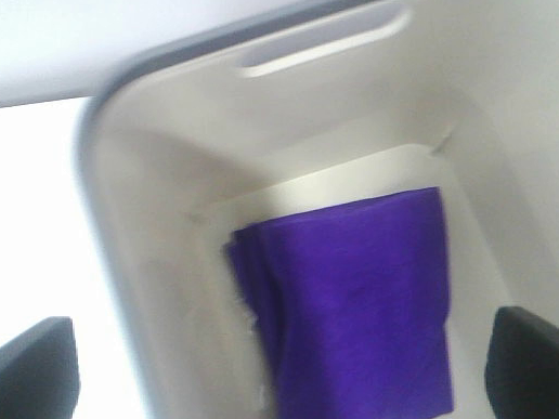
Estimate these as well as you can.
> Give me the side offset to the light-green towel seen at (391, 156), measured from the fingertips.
I can't see the light-green towel here.
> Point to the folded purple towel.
(354, 316)
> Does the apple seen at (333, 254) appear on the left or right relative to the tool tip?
I can't spot any apple.
